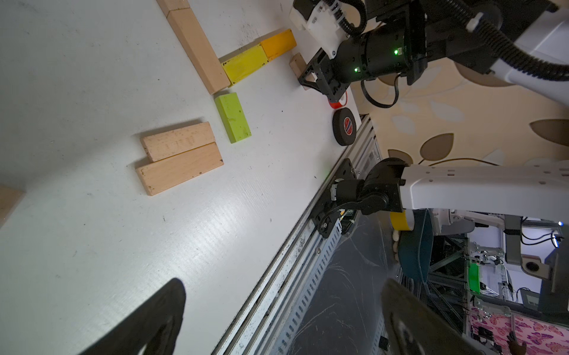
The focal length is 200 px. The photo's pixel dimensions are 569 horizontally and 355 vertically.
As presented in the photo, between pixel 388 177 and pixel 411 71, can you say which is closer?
pixel 411 71

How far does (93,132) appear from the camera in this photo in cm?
18.2

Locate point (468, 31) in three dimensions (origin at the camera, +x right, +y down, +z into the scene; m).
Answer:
(0.190, -0.140, 0.202)

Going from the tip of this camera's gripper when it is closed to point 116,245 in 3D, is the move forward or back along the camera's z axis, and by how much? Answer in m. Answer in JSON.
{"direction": "forward", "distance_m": 0.094}

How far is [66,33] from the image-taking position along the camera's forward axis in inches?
6.81

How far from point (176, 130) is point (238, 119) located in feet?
0.272

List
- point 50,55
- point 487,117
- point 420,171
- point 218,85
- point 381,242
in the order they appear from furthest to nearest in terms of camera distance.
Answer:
point 381,242, point 487,117, point 420,171, point 218,85, point 50,55

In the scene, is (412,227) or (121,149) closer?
(121,149)

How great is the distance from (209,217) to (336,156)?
0.329 m

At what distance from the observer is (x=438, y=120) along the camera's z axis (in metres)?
0.541

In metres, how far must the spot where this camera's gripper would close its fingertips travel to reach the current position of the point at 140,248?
0.183

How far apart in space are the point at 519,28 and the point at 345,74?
183mm

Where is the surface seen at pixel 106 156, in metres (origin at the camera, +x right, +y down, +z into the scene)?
(-0.168, -0.019, 0.188)

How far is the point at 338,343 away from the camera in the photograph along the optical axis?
0.434 m

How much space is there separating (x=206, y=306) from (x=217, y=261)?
0.050 metres

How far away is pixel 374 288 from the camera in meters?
0.579

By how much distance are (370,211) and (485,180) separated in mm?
168

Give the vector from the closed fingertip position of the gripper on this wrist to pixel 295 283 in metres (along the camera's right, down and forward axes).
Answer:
(0.021, 0.126, 0.256)

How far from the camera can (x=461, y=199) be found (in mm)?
300

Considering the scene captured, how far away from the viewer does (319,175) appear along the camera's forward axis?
425 mm

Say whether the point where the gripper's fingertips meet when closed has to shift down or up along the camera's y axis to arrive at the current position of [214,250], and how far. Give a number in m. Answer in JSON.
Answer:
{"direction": "down", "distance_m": 0.039}

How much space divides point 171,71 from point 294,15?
0.207 m

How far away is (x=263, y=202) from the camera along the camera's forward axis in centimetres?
31.6

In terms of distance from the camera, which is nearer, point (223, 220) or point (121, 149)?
point (121, 149)

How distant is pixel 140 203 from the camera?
8.07 inches

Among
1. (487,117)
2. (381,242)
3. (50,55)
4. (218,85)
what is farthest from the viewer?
(381,242)

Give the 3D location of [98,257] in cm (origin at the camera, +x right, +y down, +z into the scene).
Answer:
(-16.9, 6.9, 18.1)
